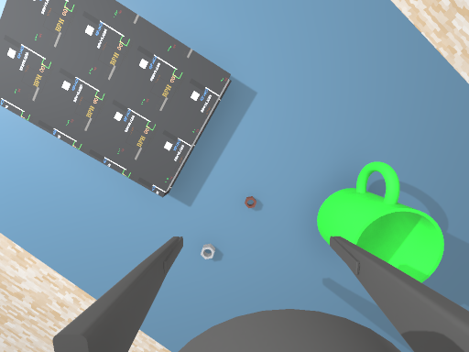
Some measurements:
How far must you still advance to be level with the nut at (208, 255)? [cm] About 10.2cm, forward only.
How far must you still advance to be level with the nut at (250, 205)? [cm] About 10.1cm, forward only.
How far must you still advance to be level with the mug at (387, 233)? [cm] About 9.1cm, forward only.
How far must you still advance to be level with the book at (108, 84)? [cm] About 7.7cm, forward only.
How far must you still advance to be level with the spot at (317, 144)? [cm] About 10.5cm, forward only.
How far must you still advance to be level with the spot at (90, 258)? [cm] About 10.4cm, forward only.
